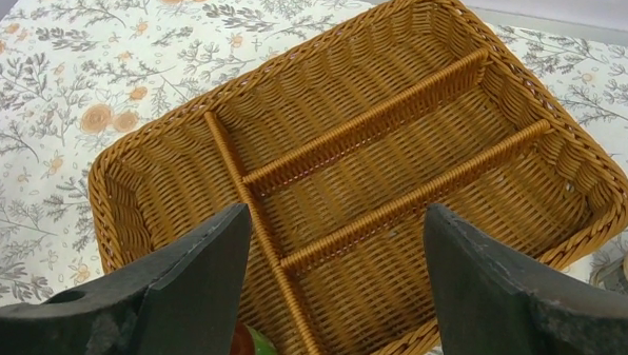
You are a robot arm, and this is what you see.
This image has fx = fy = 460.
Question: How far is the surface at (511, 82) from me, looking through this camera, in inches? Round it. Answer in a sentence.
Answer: The surface at (511, 82) is at a depth of 16 in.

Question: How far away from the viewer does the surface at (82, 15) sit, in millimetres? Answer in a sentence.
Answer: From where the picture was taken, the surface at (82, 15) is about 624 mm away.

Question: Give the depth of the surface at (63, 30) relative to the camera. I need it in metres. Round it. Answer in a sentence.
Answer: The surface at (63, 30) sits 0.62 m from the camera.

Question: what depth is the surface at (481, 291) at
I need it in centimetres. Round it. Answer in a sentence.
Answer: The estimated depth of the surface at (481, 291) from the camera is 9 cm.

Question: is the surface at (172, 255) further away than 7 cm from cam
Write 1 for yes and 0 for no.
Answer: 1

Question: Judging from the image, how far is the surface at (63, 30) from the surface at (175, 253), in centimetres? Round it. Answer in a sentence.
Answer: The segment joining the surface at (63, 30) and the surface at (175, 253) has a length of 64 cm.

